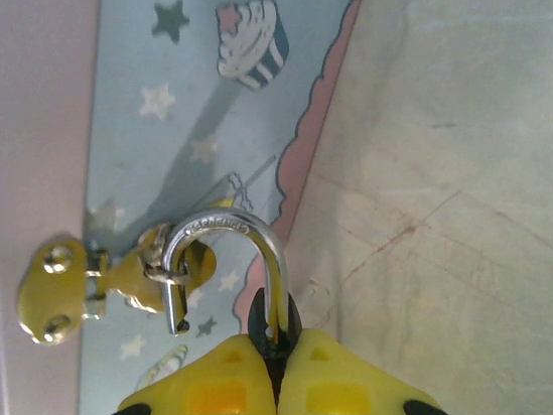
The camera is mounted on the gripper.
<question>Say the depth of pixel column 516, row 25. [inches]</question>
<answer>3 inches</answer>
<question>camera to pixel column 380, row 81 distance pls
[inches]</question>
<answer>4 inches</answer>
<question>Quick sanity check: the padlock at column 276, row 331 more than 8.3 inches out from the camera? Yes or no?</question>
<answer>no</answer>
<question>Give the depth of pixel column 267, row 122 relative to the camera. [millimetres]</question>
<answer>89 millimetres</answer>
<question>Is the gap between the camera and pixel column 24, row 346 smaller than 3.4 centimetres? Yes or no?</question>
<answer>no</answer>
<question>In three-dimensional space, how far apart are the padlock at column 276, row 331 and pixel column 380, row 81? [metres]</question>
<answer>0.06 metres</answer>
